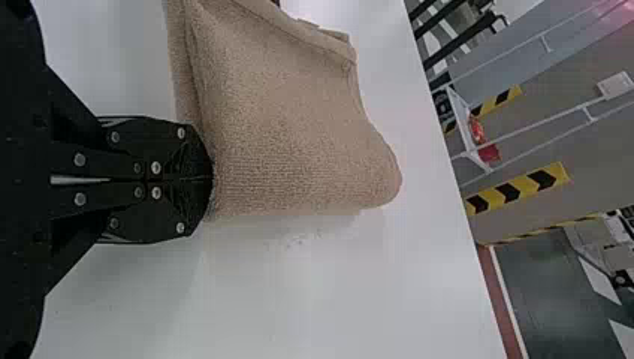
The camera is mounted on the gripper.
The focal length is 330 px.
In the real scene, the point at (214, 105) and the point at (488, 54) are separated by 265 centimetres, point to point.
Seen from the camera, the point at (214, 105) lies at a depth of 21 centimetres.
The point at (561, 66) lies at roughly 192 centimetres from the camera.
The distance of the point at (447, 262) from the point at (561, 66) is about 214 centimetres.
